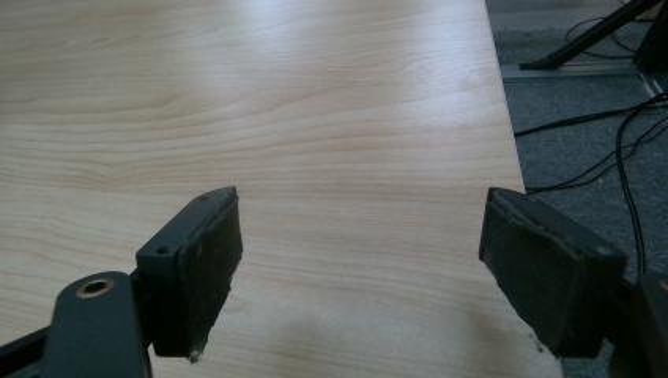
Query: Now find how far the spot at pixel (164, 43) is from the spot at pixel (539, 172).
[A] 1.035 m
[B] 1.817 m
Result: A
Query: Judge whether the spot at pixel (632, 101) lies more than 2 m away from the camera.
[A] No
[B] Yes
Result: A
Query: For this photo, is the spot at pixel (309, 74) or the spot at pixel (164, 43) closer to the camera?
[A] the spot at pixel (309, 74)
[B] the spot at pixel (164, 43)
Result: A
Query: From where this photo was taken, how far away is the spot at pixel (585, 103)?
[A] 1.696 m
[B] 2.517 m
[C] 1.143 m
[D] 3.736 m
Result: C
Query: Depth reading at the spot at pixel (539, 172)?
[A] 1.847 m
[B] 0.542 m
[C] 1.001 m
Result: C
